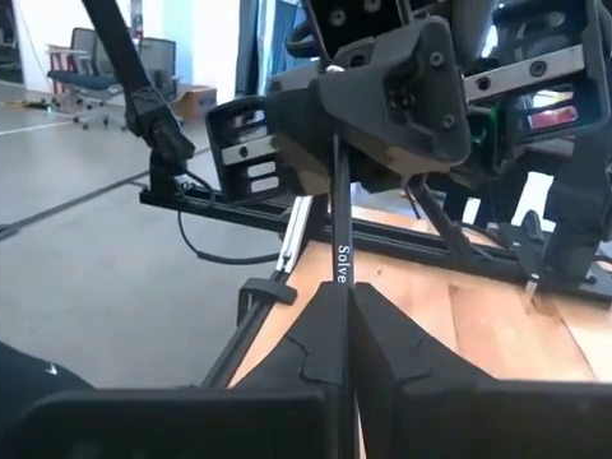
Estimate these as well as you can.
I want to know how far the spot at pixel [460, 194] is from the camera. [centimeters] approximately 84.0 cm
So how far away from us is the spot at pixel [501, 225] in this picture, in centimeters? approximately 70.3 cm
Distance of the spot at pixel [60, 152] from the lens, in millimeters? approximately 3538 mm
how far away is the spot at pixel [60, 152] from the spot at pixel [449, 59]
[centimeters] approximately 405.8 cm
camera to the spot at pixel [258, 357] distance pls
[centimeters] approximately 37.1 cm
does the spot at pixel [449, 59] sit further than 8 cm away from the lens yes
